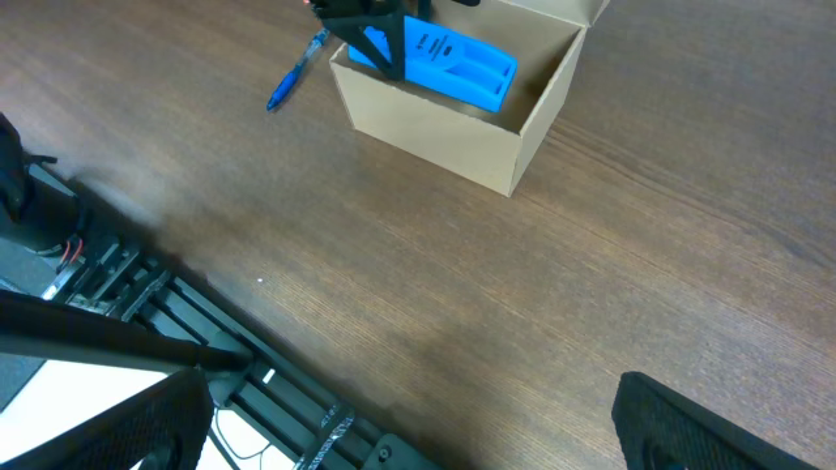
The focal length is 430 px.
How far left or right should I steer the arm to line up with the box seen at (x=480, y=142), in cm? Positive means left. -5.6
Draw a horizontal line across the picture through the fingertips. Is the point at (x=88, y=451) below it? yes
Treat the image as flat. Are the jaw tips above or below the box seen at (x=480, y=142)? below
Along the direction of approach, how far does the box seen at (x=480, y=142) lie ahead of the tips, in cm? 30.1
